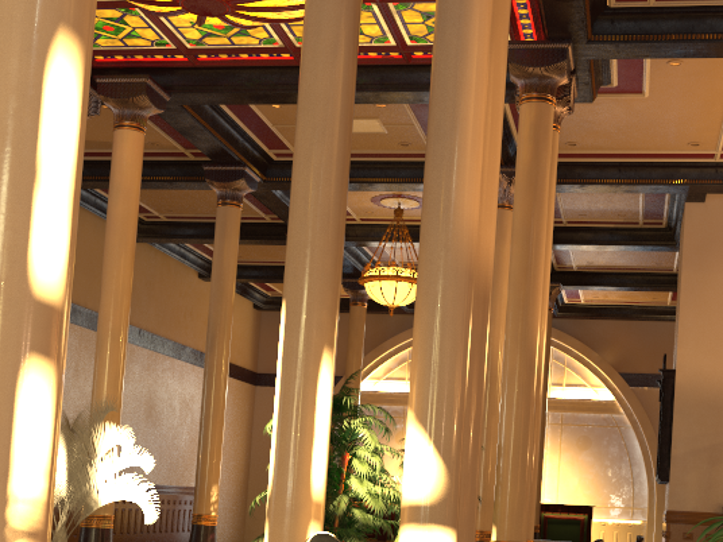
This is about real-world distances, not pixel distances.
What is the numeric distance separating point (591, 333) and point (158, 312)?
35.0ft

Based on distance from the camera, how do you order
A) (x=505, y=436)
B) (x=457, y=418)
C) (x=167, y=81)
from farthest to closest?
(x=167, y=81) → (x=505, y=436) → (x=457, y=418)

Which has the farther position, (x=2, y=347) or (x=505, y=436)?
(x=505, y=436)

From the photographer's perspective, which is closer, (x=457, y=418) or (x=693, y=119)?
(x=457, y=418)

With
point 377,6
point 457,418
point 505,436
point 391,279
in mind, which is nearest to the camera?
point 457,418

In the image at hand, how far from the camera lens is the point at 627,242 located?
2038cm

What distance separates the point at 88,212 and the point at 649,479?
14.4 meters

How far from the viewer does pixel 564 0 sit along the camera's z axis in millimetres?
11079

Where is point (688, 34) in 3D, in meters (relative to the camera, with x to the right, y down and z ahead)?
(3.18, -2.29, 11.75)

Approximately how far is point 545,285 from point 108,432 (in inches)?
196

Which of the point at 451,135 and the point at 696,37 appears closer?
the point at 451,135

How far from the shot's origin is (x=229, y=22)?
11.5 metres

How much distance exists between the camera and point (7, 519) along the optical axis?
362cm

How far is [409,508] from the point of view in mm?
6739

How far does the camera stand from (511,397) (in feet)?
37.7

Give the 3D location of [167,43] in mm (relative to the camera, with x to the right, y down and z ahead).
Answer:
(-2160, -2472, 13673)

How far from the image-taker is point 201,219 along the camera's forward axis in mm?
22009

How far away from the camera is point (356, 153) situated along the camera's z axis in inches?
675

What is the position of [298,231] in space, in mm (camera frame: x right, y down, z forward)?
(-375, -228, 7225)

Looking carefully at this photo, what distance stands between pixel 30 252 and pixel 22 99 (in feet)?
1.58

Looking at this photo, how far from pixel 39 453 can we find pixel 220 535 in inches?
976

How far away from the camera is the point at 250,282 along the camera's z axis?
26.3 m

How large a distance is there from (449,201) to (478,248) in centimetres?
86
